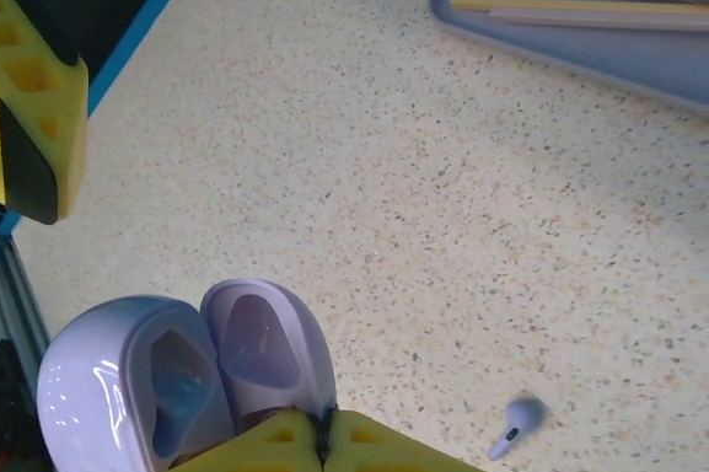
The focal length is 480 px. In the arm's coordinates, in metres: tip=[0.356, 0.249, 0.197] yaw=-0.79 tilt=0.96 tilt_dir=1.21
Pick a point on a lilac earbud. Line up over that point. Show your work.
Lilac earbud: at (525, 413)
Where the gripper would land: (509, 445)
Gap right in the image ≈ 0.009 m
Gap up in the image ≈ 0.015 m
Image right, in the arm's axes = (cos(yaw), sin(yaw)) = (cos(-0.79), sin(-0.79)) = (0.704, -0.710)
Image up, in the arm's axes = (-sin(yaw), cos(yaw)) = (0.710, 0.704)
Move = gap right × image right + gap up × image up = 0.009 × (0.704, -0.710) + 0.015 × (0.710, 0.704) = (0.017, 0.004) m
New position = tip + move = (0.356, 0.249) + (0.017, 0.004) = (0.373, 0.253) m
Distance to move = √(0.017² + 0.004²) = 0.017 m
Lined up before moving (within 0.02 m)? 0.017 < 0.02, so yes
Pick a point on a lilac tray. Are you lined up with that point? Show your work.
Lilac tray: at (664, 64)
Where the gripper would land: (509, 445)
Gap right in the image ≈ 0.106 m
Gap up in the image ≈ 0.186 m
Image right, in the arm's axes = (cos(yaw), sin(yaw)) = (cos(-0.79), sin(-0.79)) = (0.704, -0.710)
Image up, in the arm's axes = (-sin(yaw), cos(yaw)) = (0.710, 0.704)
Move = gap right × image right + gap up × image up = 0.106 × (0.704, -0.710) + 0.186 × (0.710, 0.704) = (0.207, 0.056) m
New position = tip + move = (0.356, 0.249) + (0.207, 0.056) = (0.563, 0.305) m
Distance to move = √(0.207² + 0.056²) = 0.214 m
Lined up (within 0.02 m)? 0.214 ≥ 0.02, so no
